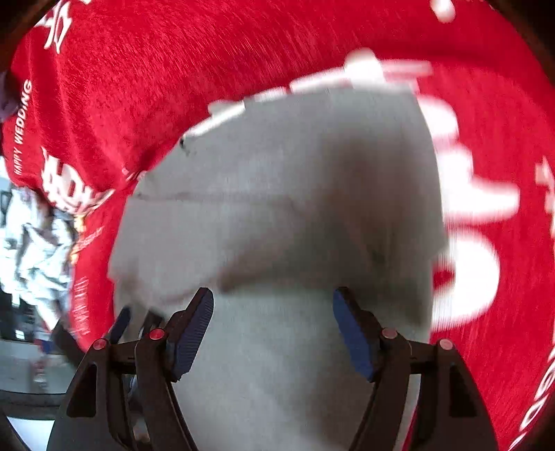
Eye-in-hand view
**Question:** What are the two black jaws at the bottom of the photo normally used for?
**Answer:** Gripping and picking things up

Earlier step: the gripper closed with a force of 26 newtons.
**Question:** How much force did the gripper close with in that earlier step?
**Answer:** 26 newtons

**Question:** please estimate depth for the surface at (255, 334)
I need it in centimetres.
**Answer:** 14.6

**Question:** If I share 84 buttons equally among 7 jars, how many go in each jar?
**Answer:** Each jar gets 12 buttons.

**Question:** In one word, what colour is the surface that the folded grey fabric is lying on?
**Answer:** Red

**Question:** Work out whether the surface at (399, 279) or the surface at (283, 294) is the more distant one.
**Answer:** surface at (283, 294)

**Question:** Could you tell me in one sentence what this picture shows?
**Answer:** A folded piece of grey fabric lies on a red cloth printed with white shapes and lettering, with two black gripper fingers reaching in from the bottom.

